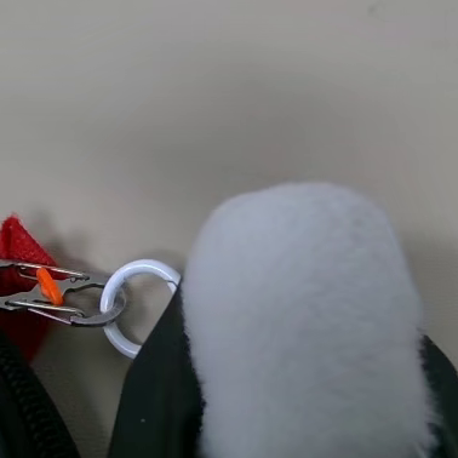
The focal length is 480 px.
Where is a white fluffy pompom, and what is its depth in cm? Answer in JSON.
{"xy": [297, 326], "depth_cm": 6.0}
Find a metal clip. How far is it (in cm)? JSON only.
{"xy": [35, 292], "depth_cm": 11.6}
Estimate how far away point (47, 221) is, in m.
0.136
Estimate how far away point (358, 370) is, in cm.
5.9
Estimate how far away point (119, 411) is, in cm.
6.1
